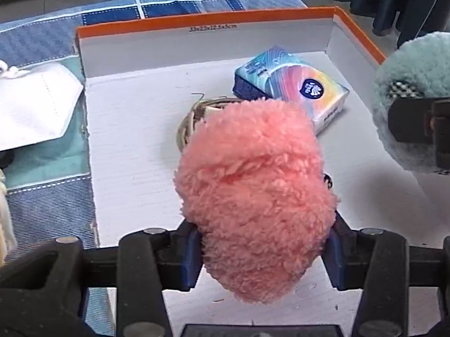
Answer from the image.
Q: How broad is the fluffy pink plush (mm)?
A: The fluffy pink plush: about 40 mm.
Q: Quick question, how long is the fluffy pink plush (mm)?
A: Probably 60 mm.
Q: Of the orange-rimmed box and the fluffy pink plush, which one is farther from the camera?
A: The orange-rimmed box lies farther out.
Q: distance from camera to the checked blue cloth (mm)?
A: The depth is 229 mm.
